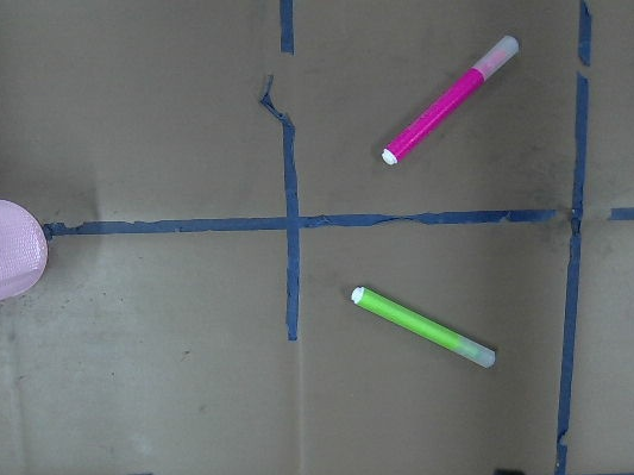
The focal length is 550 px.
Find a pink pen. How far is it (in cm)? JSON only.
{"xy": [500, 54], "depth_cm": 43.0}
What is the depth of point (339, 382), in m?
0.480
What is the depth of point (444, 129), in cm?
44.7
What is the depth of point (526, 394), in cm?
48.3
